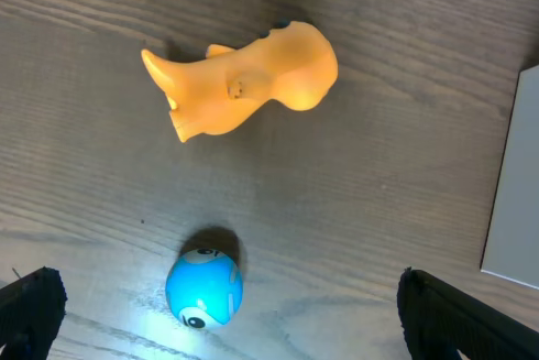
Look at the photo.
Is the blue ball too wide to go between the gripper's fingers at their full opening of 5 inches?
No
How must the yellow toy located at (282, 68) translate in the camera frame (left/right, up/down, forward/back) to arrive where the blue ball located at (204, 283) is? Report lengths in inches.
2.2 inches to the left, 6.1 inches down, 0.4 inches back
